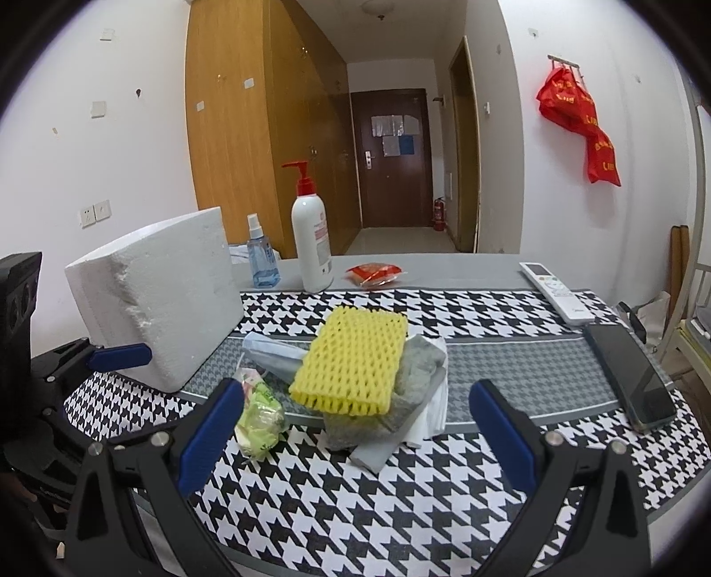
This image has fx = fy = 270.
**Find how much deeper point (270, 350) is than point (210, 441) in this image.**
15.3 centimetres

**What depth does the camera see point (429, 241) at?**
310.0 centimetres

**Guess how far point (210, 427) is from the lens.**
7.6 centimetres

**Quick one: depth of point (249, 394)?**
20.5 centimetres

**Is point (474, 453) at less than 8 centimetres from the camera? Reply YES or NO.**
NO

